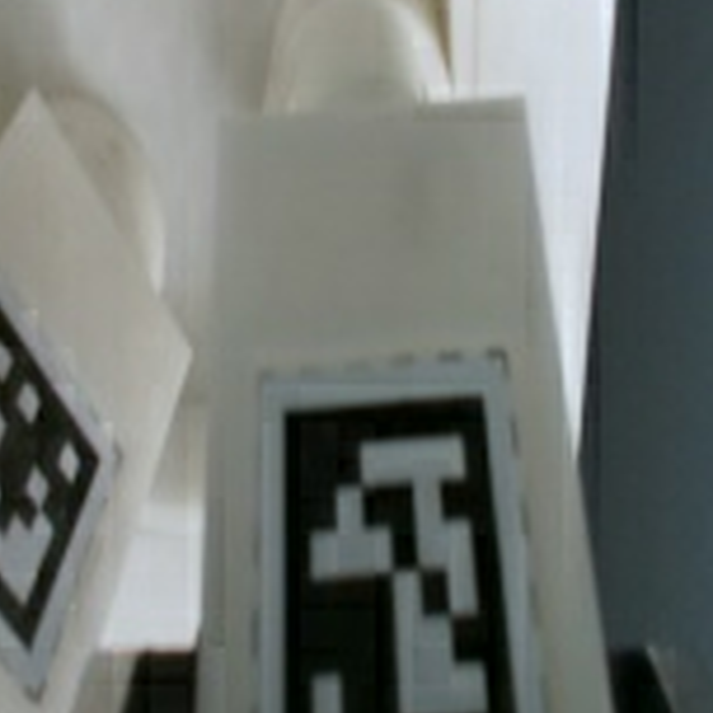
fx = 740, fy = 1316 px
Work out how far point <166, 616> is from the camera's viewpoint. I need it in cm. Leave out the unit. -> 15.1
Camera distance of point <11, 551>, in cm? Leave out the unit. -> 9.9
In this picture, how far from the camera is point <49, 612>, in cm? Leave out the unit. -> 10.2
